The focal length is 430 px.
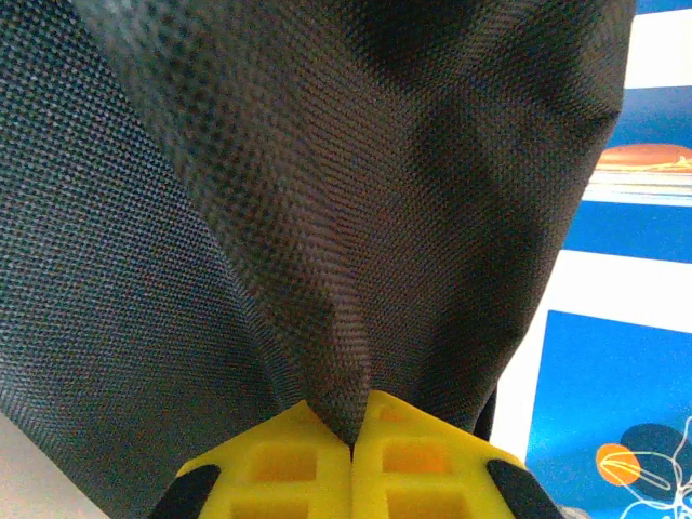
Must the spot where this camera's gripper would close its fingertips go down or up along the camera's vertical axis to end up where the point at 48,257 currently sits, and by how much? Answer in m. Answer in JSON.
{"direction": "up", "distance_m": 0.035}

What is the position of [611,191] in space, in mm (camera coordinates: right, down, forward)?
(475, -117, 758)

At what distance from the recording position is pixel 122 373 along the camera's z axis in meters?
0.10

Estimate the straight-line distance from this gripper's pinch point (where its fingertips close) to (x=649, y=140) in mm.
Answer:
696

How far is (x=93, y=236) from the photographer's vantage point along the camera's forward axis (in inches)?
3.37

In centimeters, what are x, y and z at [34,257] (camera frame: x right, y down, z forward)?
(-6.1, 0.0, 8.2)

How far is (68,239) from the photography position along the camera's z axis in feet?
0.27

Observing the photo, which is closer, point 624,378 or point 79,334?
point 79,334

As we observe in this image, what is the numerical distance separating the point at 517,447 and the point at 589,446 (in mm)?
114

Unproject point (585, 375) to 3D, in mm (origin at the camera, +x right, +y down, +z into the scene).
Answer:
(408, 203, 721)

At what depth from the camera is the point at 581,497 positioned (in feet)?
2.26

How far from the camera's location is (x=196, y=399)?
0.372 feet

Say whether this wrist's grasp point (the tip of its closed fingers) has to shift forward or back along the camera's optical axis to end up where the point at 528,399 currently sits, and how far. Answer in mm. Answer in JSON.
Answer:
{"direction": "forward", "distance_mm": 656}

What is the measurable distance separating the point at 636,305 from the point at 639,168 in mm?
229

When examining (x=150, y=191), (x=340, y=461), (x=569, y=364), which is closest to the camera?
(x=340, y=461)

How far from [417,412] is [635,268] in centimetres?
80.2

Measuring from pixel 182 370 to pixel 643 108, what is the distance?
0.63 m

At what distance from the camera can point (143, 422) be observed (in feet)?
0.36

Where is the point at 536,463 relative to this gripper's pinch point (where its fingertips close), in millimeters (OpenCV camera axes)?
(325, 320, 631)

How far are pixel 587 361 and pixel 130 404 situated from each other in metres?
0.79

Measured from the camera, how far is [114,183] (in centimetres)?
8.2

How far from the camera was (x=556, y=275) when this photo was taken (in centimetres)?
77.1

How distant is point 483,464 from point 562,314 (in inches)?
30.91

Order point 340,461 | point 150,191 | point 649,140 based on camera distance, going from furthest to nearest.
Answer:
point 649,140, point 150,191, point 340,461

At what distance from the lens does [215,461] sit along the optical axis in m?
0.06

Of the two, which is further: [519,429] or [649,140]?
[519,429]

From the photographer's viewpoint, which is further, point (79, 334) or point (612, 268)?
point (612, 268)
